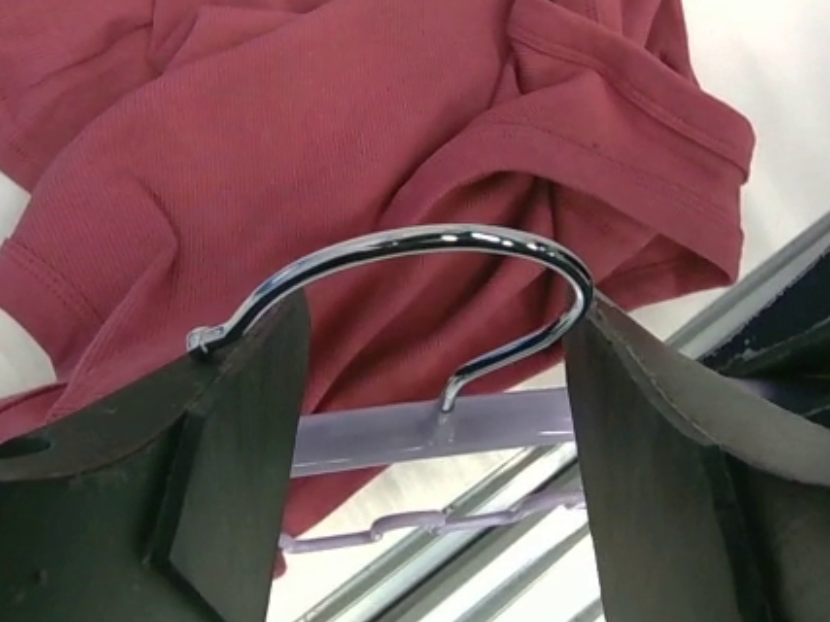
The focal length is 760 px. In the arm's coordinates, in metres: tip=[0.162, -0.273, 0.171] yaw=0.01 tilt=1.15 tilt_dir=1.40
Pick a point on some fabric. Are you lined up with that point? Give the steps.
Fabric: at (216, 96)
Going straight down, the gripper lands at: (292, 351)
Error right in the picture ≈ -0.037 m
Error up in the picture ≈ 0.086 m
Picture right, in the arm's axes = (cos(yaw), sin(yaw)) = (cos(0.01), sin(0.01)) = (1.000, 0.010)
Picture up, in the arm's axes = (-sin(yaw), cos(yaw)) = (-0.010, 1.000)
Move = error right * picture right + error up * picture up = -0.037 * (1.000, 0.010) + 0.086 * (-0.010, 1.000) = (-0.038, 0.086) m
New position = tip + move = (0.162, -0.273) + (-0.038, 0.086) = (0.124, -0.187) m
Distance to move = sqrt((-0.038)^2 + 0.086^2) = 0.094 m
Lined up (within 0.02 m)? 0.094 >= 0.02, so no
